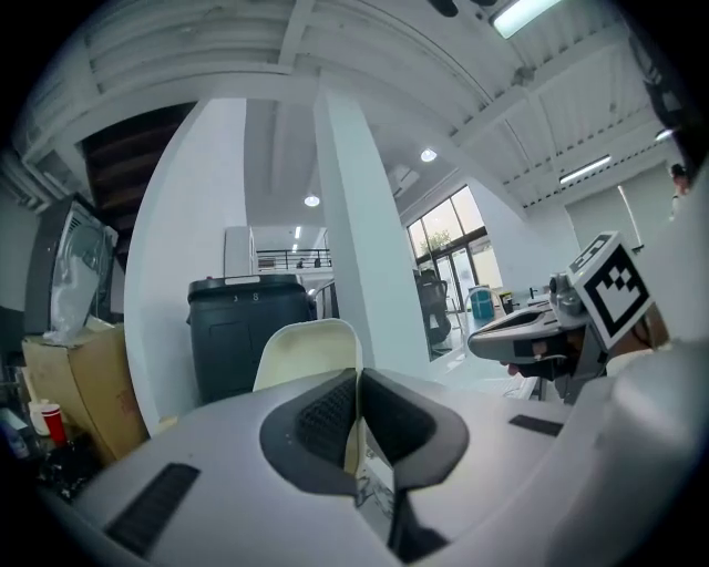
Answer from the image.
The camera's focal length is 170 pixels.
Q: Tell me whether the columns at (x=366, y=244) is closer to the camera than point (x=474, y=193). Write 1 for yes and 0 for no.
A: 1
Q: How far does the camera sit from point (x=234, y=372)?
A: Approximately 20.1 inches.
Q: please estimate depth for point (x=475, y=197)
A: That's 161.8 inches.
